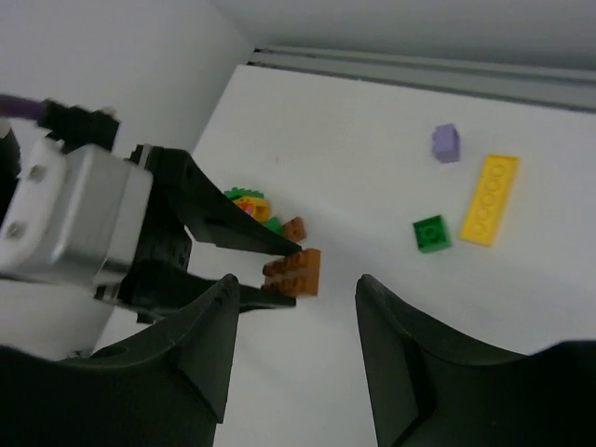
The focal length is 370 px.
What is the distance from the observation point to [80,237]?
4.64 inches

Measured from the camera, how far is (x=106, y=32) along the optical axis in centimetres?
61.8

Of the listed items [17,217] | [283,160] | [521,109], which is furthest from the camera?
[283,160]

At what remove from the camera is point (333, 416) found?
1.337 feet

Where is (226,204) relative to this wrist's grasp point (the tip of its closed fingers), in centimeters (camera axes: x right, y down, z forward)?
(-4.4, -3.6, 7.4)

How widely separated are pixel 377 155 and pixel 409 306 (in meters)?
0.392

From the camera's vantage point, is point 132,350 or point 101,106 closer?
point 132,350

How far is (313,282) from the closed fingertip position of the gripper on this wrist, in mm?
95

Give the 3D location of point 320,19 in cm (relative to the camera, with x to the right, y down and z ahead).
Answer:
(2.8, -32.3, 56.8)

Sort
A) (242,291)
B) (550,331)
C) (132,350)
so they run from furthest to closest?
(550,331), (242,291), (132,350)

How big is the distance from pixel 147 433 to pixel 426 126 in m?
0.452

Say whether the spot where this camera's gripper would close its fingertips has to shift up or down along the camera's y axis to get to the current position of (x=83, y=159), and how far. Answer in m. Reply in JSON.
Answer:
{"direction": "up", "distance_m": 0.045}

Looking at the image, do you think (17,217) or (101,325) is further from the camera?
(101,325)

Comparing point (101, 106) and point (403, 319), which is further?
point (101, 106)

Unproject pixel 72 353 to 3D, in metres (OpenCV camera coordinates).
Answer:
(-0.500, 0.277, 0.786)

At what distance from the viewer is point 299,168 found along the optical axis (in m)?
0.547

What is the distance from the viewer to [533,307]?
0.330 meters

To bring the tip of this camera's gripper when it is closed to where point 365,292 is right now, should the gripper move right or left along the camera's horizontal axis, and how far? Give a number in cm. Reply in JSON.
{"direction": "right", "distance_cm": 2.3}

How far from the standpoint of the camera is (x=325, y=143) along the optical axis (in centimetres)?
53.2

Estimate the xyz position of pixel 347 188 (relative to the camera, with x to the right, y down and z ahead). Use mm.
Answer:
(60, -50, 486)

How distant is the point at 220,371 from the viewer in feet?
0.353

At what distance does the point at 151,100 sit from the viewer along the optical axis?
0.710 metres

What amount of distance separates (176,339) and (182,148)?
0.774 meters

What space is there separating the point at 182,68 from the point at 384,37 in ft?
1.357

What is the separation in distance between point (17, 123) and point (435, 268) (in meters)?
0.662

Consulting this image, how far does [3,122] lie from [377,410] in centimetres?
19.7

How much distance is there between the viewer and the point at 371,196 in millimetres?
462
